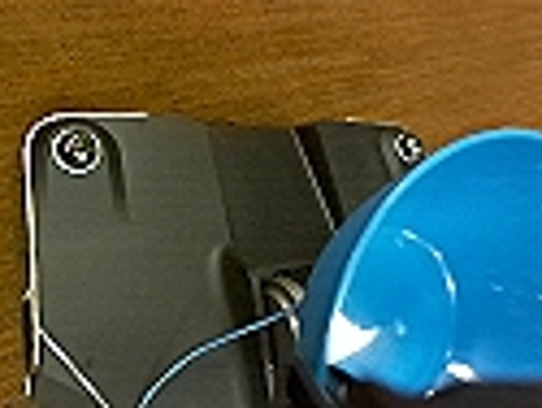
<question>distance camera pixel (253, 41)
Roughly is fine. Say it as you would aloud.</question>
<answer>Eight hundred forty-four millimetres</answer>
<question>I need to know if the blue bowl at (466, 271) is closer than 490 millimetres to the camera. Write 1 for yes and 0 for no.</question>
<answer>1</answer>
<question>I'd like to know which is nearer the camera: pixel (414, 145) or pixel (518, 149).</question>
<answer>Pixel (518, 149)</answer>
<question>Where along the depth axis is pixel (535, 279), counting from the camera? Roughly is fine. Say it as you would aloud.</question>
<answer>One hundred eighty-one millimetres</answer>
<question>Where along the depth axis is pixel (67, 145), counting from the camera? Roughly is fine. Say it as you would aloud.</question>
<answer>Four hundred forty-five millimetres</answer>
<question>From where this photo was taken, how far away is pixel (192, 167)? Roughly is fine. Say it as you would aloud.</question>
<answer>Five hundred sixteen millimetres</answer>
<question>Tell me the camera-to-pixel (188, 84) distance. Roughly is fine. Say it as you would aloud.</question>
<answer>Seven hundred sixty-five millimetres</answer>
